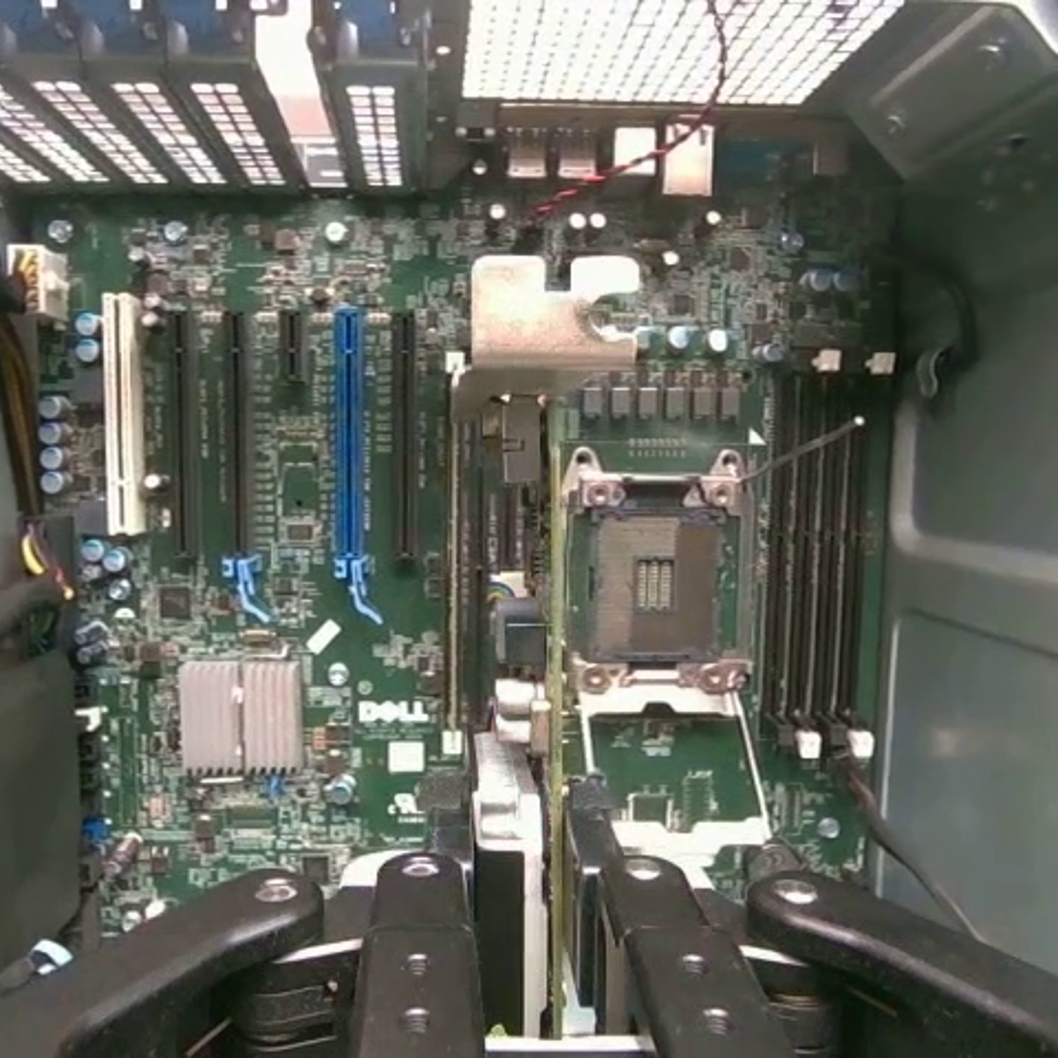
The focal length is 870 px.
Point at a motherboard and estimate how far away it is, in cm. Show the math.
Position in the image: (329, 552)
Edge pixels: (82, 565), (882, 500)
Apparent size = sqrt((882 - 82)**2 + (565 - 500)**2) = 803 px
Real size ~ 30.4 cm
Distance from the camera = focal length * real size / apparent size = 870 * 30.4 / 803 = 32.9 cm
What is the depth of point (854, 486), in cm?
33.1
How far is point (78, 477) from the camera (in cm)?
32.1
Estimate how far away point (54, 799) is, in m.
0.29
